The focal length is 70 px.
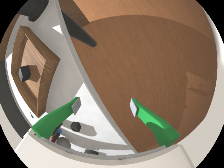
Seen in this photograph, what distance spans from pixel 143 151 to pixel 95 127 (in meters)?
2.84

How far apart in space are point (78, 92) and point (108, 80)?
2.460 ft

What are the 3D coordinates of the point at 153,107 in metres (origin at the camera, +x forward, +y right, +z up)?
(1.004, 0.652, -0.380)

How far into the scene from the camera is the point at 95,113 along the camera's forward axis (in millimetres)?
153

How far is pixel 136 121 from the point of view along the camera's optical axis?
3.589ft

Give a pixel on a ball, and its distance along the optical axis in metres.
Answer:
[63, 142], 0.172 metres

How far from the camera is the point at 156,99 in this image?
0.96m

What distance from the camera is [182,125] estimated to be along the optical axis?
1261mm

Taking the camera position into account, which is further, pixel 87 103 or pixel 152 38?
pixel 152 38

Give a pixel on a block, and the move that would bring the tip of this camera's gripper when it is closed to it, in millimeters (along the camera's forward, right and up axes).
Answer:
(75,127), offset (27, -79, -77)

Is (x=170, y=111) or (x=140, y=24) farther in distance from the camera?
(x=170, y=111)

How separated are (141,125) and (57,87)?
55.69 inches

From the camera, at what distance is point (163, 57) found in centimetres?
76.6

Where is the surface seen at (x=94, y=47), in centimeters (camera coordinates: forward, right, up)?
(76.2, -20.0, 42.5)

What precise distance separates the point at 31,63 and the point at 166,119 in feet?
6.16

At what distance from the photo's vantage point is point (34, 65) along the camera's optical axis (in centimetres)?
11.6

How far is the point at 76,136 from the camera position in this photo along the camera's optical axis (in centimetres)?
19.5

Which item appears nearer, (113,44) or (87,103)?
(87,103)

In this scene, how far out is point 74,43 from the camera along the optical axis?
29.20 inches
